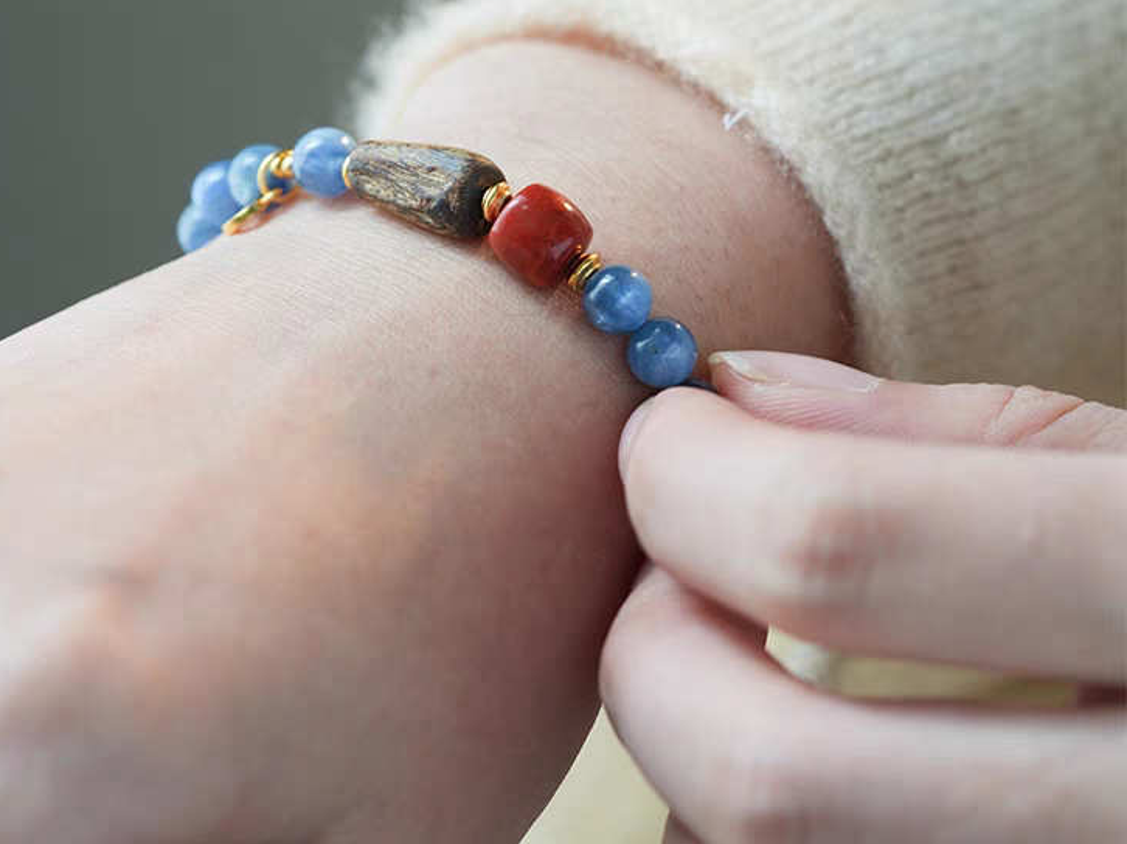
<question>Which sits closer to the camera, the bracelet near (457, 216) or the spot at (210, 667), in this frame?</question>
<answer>the spot at (210, 667)</answer>
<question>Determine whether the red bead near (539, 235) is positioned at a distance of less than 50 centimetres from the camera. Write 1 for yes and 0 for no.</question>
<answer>1</answer>
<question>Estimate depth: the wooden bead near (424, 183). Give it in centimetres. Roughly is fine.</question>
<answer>around 24 centimetres</answer>
